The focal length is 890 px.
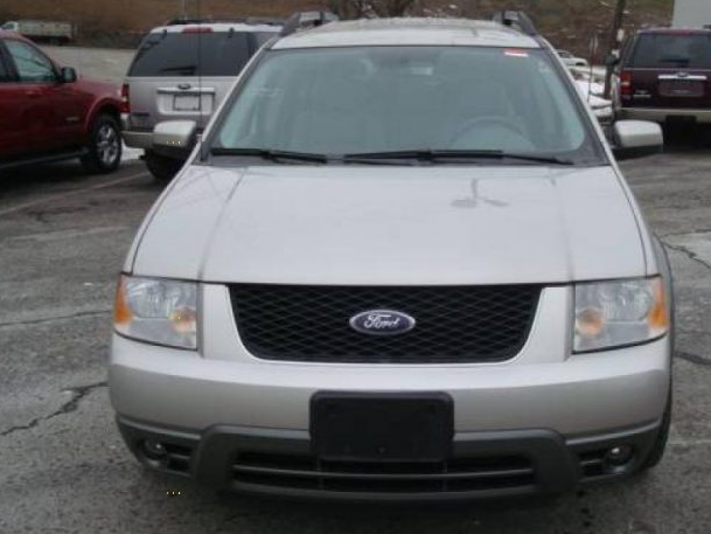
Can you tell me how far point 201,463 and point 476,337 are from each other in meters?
0.94

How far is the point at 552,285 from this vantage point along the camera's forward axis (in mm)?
2748

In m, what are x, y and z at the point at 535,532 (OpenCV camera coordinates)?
(0.65, 0.95, 3.17)

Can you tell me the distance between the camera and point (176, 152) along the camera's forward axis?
14.8 ft

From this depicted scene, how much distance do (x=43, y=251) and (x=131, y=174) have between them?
14.2 feet

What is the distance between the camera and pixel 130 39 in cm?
5276

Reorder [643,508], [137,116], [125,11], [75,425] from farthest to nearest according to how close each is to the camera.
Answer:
1. [125,11]
2. [137,116]
3. [75,425]
4. [643,508]

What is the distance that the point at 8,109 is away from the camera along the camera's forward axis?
9.79 meters

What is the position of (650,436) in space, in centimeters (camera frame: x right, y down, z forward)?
(95, 54, 282)

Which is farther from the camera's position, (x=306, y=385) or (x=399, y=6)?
(x=399, y=6)

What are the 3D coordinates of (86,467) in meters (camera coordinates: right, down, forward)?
(-1.10, 0.82, 3.72)

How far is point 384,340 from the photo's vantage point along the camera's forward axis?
2.73 m

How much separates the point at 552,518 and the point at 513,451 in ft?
2.49

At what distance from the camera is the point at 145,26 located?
5644 cm

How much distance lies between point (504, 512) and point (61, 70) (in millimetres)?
9028

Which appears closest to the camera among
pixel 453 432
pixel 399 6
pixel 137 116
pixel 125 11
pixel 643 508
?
pixel 453 432

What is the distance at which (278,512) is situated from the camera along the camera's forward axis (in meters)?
3.34

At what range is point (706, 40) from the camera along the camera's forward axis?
13.4 metres

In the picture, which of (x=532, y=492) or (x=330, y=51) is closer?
(x=532, y=492)

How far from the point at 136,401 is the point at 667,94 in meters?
12.0

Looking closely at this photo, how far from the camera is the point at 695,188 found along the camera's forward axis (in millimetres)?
10371

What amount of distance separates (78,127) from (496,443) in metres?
9.54
